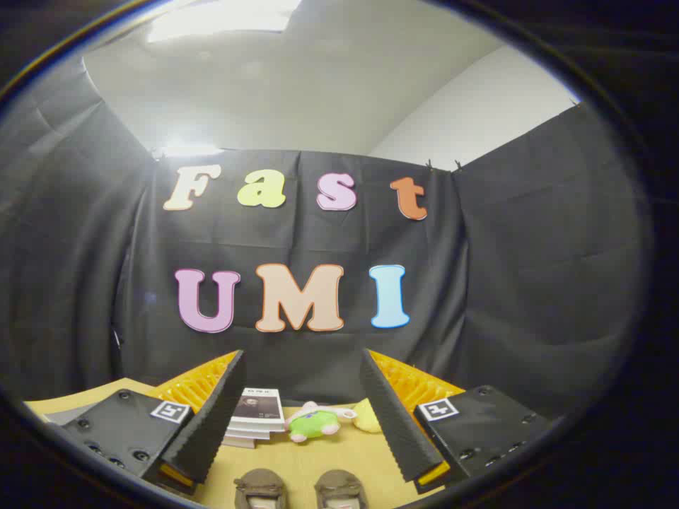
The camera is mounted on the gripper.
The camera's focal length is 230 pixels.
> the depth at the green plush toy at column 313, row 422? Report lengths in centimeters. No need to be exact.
44 centimeters
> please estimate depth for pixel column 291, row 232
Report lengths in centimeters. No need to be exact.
100 centimeters
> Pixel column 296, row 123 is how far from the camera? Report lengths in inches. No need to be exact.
75 inches
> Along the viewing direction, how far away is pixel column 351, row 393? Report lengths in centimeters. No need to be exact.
80 centimeters
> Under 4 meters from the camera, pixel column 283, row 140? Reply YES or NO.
YES
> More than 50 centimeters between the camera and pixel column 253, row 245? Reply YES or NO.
YES
